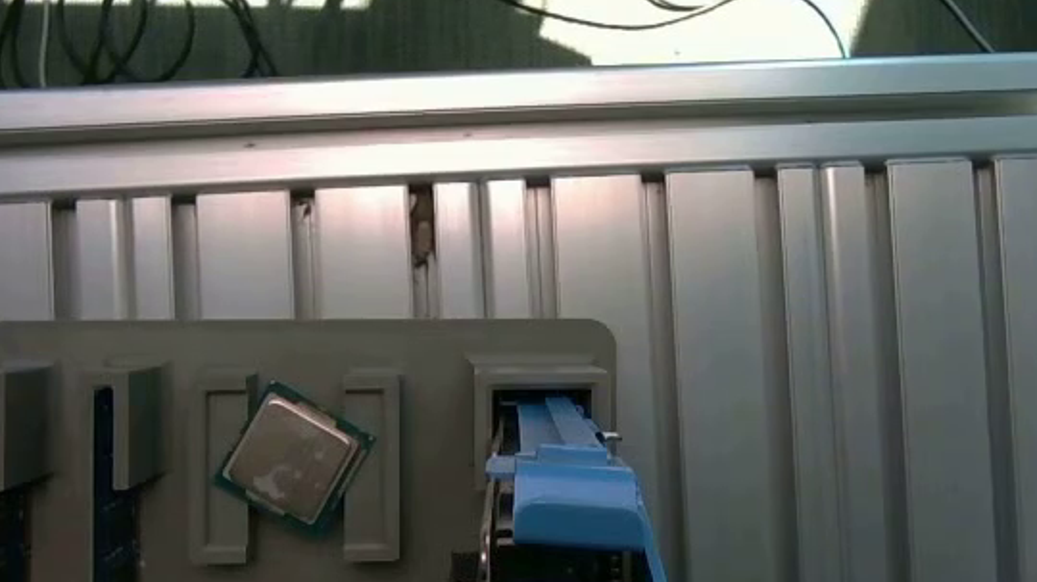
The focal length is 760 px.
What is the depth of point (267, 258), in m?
0.256
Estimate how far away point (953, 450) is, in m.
0.266
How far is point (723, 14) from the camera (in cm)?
113.0
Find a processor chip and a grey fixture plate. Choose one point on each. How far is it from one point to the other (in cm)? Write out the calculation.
Processor chip: at (294, 461), depth ≈ 23.6 cm
Grey fixture plate: at (133, 350), depth ≈ 24.2 cm
Difference across the image ≈ 6.4 cm
Depth difference = 24.2 − 23.6 = 0.6 cm
Distance = √(difference across the image² + depth difference²) = √(6.4² + 0.6²) = 6.4 cm
